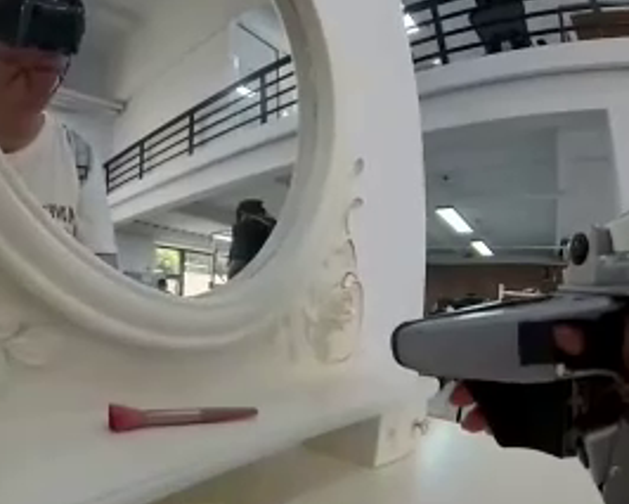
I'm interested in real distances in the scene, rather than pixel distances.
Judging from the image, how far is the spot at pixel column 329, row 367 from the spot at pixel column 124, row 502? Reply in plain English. The distance separating the spot at pixel column 329, row 367 and the spot at pixel column 124, row 502 is roughly 15.9 in.
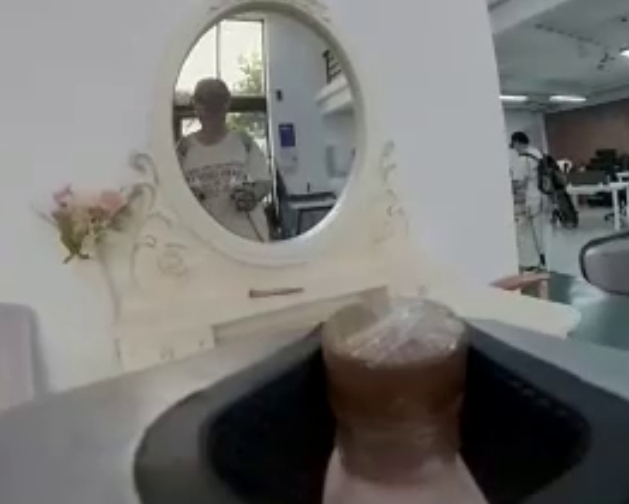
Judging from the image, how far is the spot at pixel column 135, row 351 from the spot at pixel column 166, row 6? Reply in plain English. The distance separating the spot at pixel column 135, row 351 and the spot at pixel column 166, row 6 is roughly 28.7 in.
